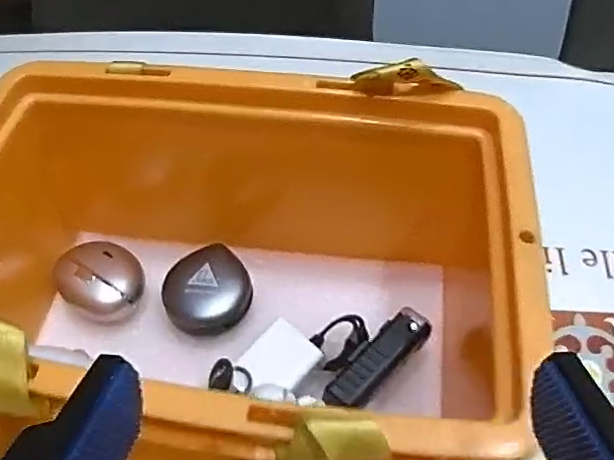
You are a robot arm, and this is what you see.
From the image, the width of the grey drop-shaped case at [206, 291] is estimated at 5.5 centimetres.
From the viewpoint of this photo, the orange plastic crate is 35.2 centimetres away.
A straight line from the grey drop-shaped case at [206, 291] to the orange plastic crate at [189, 155] would be 8.0 centimetres long.
